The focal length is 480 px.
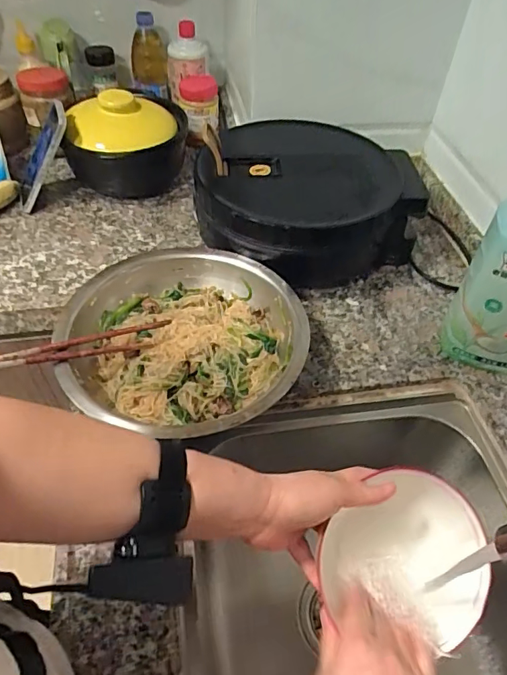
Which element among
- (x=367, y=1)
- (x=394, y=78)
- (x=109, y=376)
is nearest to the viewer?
(x=109, y=376)

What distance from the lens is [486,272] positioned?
522mm

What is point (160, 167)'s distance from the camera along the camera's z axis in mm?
799

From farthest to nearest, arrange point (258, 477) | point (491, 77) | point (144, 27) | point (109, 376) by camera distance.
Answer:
point (144, 27) > point (491, 77) > point (109, 376) > point (258, 477)

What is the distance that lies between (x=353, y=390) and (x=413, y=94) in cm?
111.3

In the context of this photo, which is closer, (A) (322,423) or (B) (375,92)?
(A) (322,423)

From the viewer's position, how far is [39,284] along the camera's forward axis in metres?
0.690

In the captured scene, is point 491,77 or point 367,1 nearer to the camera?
point 491,77

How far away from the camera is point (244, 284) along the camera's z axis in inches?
25.13

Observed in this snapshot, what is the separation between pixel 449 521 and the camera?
45.9cm

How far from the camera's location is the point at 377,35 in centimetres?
112.7

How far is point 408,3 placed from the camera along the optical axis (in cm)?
106.3

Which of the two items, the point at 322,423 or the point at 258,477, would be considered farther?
the point at 322,423

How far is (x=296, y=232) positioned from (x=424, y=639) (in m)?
0.437

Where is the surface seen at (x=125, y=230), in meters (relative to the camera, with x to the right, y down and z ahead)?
(-0.206, -0.173, 0.777)

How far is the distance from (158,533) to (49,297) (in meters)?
0.447

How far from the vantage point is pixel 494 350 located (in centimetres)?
58.5

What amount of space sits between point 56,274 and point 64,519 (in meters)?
0.486

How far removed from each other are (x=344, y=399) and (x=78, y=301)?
34.3cm

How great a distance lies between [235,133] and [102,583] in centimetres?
68.5

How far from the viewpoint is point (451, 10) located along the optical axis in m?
1.115

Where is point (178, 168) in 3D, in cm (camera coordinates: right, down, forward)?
(-12.6, -28.6, 81.4)

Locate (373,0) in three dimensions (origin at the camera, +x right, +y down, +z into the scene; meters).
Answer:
(0.255, -0.718, 1.013)
